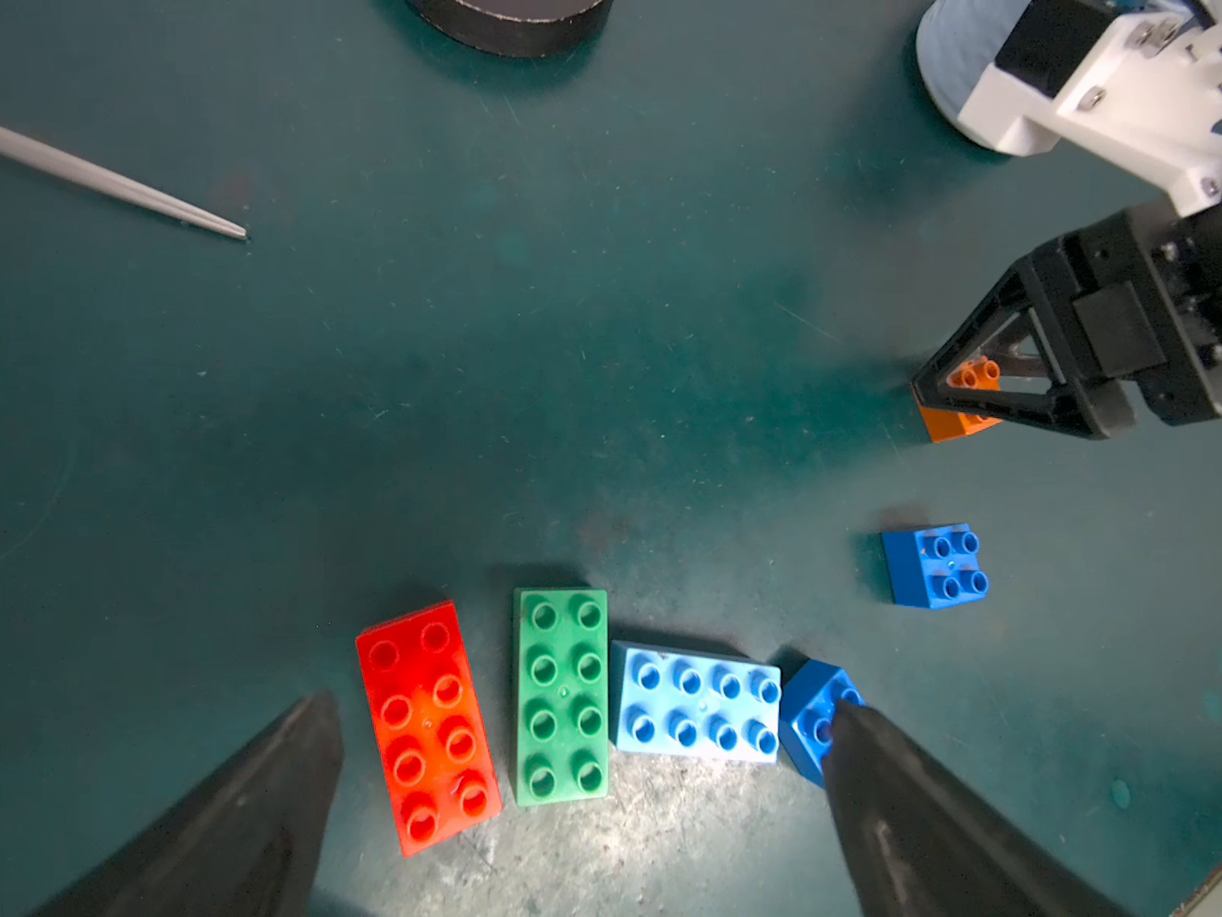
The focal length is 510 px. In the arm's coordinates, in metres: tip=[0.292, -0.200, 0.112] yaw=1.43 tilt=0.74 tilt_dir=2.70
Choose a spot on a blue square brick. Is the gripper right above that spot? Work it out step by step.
Blue square brick: pixel (808, 702)
Where the gripper would land: (521, 664)
Offset right in the image ≈ 0.112 m
Offset up in the image ≈ -0.018 m
Image right, in the arm's axes = (cos(yaw), sin(yaw)) = (cos(1.43), sin(1.43)) = (0.140, 0.990)
Image up, in the arm's axes = (-sin(yaw), cos(yaw)) = (-0.990, 0.140)
Move = offset right × image right + offset up × image up = 0.112 × (0.140, 0.990) + (-0.018) × (-0.990, 0.140) = (0.034, 0.108) m
Goal = tip + move = (0.292, -0.200) + (0.034, 0.108) = (0.326, -0.092) m
Length of the move = √(0.034² + 0.108²) = 0.113 m
Lined up (within 0.02 m)? 0.113 ≥ 0.02, so no
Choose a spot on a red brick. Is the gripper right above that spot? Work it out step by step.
Red brick: pixel (426, 727)
Where the gripper would land: (521, 664)
Offset right in the image ≈ -0.029 m
Offset up in the image ≈ -0.016 m
Image right, in the arm's axes = (cos(yaw), sin(yaw)) = (cos(1.43), sin(1.43)) = (0.140, 0.990)
Image up, in the arm's axes = (-sin(yaw), cos(yaw)) = (-0.990, 0.140)
Move = offset right × image right + offset up × image up = -0.029 × (0.140, 0.990) + (-0.016) × (-0.990, 0.140) = (0.012, -0.031) m
Goal = tip + move = (0.292, -0.200) + (0.012, -0.031) = (0.304, -0.231) m
Length of the move = √(0.012² + (-0.031)²) = 0.033 m
Lined up (within 0.02 m)? 0.033 ≥ 0.02, so no
